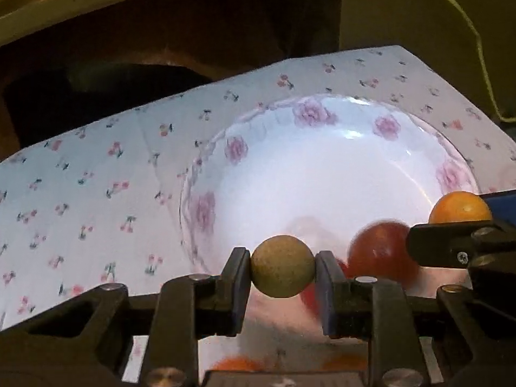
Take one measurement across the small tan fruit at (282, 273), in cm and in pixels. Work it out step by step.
Real span ~ 2.3 cm
Edges: (282, 235), (282, 297)
Apparent span = 297 - 235 = 62 px
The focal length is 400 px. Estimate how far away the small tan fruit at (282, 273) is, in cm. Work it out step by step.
Distance = focal length * real span / apparent span = 400 * 2.3 / 62 = 14.8 cm
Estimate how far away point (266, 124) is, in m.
0.28
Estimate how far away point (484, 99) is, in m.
0.51
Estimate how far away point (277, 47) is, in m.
0.47
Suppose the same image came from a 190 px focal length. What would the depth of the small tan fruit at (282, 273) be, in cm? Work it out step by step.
Distance = focal length * real span / apparent span = 190 * 2.3 / 62 = 7.0 cm
